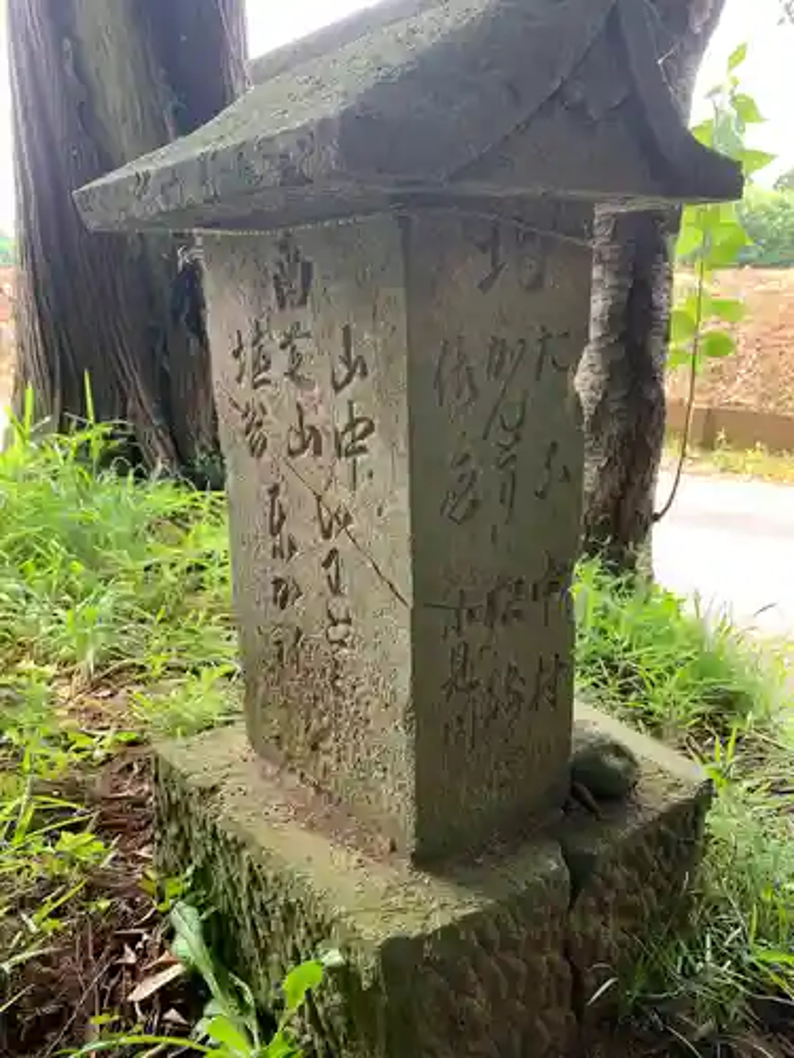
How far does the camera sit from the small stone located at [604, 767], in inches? 54.0
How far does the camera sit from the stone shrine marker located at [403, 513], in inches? 45.8
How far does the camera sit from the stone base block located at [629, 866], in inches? 52.6
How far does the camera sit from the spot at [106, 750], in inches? 65.5
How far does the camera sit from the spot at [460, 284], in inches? 44.6
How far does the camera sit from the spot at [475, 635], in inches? 48.7
